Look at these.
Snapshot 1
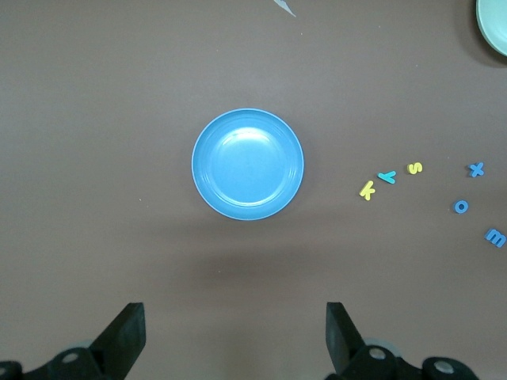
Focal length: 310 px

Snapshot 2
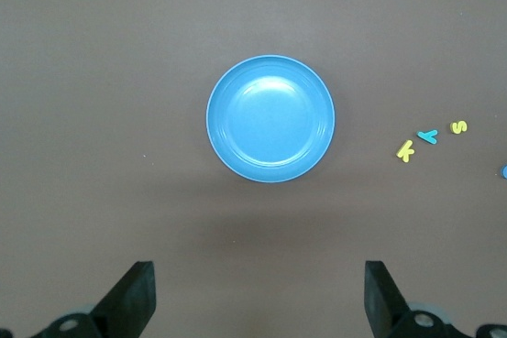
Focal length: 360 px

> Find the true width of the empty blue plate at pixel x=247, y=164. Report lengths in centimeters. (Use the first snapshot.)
Around 19.9 centimeters, I'd say.
